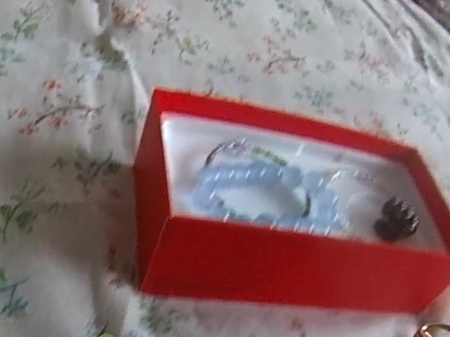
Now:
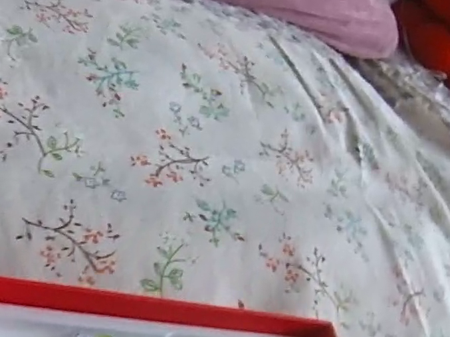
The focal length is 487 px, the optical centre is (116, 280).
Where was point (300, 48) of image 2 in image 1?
out of view
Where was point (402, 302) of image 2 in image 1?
out of view
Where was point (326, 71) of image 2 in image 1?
[390, 2]
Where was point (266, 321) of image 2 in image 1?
[372, 143]
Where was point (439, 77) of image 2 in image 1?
out of view
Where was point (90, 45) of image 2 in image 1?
out of view
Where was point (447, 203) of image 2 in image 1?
out of view
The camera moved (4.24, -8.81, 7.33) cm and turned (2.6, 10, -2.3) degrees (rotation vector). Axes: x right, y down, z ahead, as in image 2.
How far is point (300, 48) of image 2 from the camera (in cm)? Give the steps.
In image 1: out of view, so can't triangulate
Depth by eye ≈ 47.9 cm
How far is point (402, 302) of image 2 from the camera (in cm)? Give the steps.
In image 1: out of view, so can't triangulate
Depth by eye ≈ 33.8 cm
